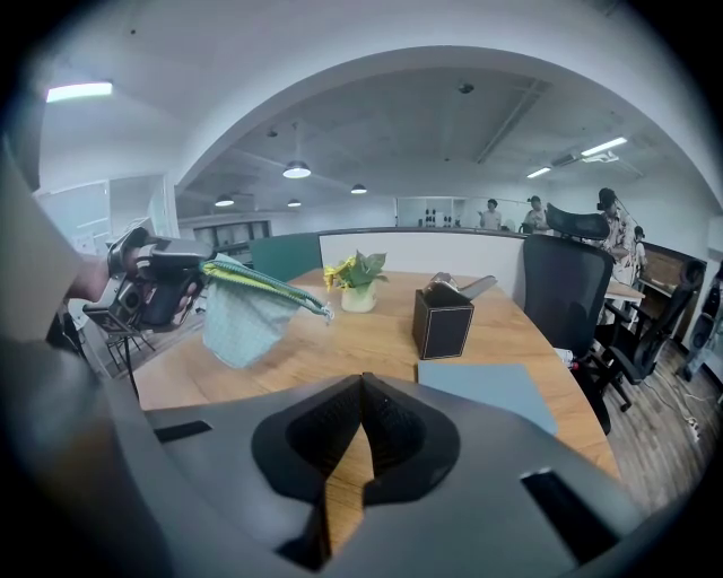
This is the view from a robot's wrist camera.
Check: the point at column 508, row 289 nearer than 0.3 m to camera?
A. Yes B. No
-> B. No
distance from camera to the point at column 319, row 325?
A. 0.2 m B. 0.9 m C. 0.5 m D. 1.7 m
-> C. 0.5 m
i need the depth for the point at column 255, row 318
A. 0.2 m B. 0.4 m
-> A. 0.2 m
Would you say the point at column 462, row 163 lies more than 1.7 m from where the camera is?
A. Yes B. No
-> A. Yes
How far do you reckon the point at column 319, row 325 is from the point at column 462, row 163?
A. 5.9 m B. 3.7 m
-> A. 5.9 m
